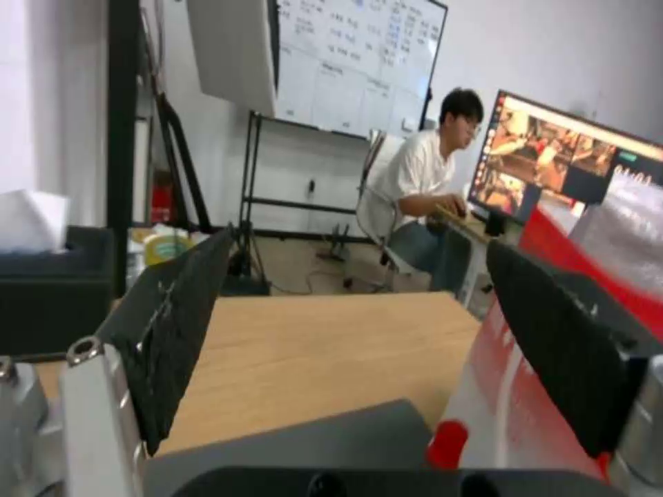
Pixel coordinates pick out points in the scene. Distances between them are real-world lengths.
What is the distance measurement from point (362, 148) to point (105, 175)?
2.75 metres

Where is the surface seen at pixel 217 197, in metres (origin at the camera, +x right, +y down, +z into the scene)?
(-0.925, -0.317, 2.751)

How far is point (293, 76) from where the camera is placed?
2595 millimetres

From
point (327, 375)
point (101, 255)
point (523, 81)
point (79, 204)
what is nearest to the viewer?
point (101, 255)

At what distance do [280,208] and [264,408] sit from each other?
8.525ft

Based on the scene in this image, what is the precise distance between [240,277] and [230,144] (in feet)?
3.26

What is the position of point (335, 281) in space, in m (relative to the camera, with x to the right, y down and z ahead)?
(0.040, 0.191, 2.698)

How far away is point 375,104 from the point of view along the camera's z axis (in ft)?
9.87

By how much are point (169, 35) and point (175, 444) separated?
2439 millimetres

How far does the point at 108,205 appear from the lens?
2.054 ft

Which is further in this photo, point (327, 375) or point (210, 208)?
point (210, 208)

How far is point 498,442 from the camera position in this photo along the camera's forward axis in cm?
33.4

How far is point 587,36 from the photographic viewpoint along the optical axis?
146.25 inches

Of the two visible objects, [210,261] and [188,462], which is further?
[188,462]

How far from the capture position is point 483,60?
332.5cm

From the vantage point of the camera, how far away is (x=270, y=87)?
148.8cm

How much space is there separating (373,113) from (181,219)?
174.4 centimetres

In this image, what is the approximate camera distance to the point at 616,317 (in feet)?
0.27

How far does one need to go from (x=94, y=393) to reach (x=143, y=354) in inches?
0.44

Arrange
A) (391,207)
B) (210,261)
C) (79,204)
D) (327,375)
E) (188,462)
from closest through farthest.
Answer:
(210,261) < (188,462) < (327,375) < (79,204) < (391,207)

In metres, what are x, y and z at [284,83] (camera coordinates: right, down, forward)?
(-0.353, -0.955, 2.575)

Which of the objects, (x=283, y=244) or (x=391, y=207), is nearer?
(x=391, y=207)

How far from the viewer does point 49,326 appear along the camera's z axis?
1.316ft
